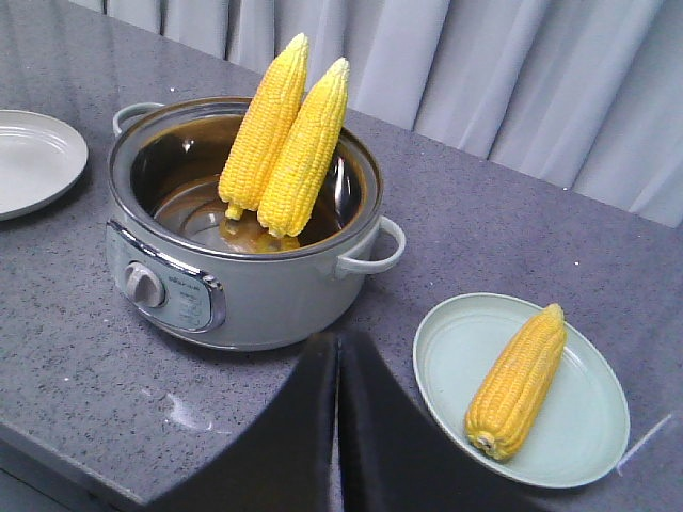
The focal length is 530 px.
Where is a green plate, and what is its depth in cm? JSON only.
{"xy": [574, 445], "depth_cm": 46.2}
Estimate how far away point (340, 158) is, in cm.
52.5
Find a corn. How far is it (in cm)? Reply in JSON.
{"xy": [506, 404], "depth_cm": 42.8}
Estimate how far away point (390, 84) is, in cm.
80.1
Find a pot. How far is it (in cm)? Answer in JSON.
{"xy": [221, 285], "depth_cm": 39.7}
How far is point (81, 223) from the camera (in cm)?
56.4
